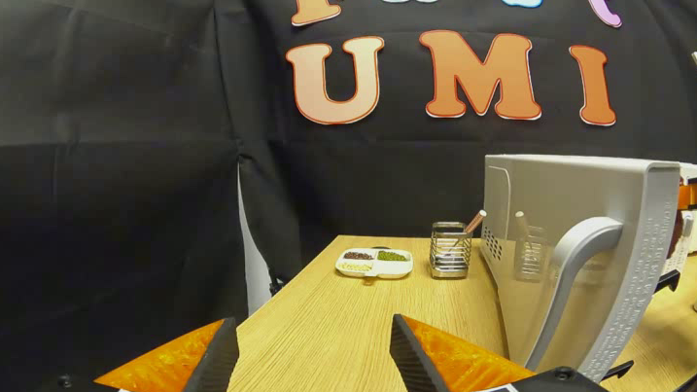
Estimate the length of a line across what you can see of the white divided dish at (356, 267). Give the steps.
Physical span ~ 16.7 cm
Opposite edges: (336, 260), (412, 265)
Span in the image = sqrt((412 - 336)**2 + (265 - 260)**2) = 76 px
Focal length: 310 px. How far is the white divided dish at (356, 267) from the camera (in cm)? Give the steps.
Depth = focal length * physical span / span in the image = 310 * 16.7 / 76 = 68.1 cm
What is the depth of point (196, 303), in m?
0.879
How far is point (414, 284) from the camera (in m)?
0.546
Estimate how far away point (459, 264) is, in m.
0.558
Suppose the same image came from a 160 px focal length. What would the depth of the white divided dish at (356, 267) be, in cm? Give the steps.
Depth = focal length * physical span / span in the image = 160 * 16.7 / 76 = 35.2 cm
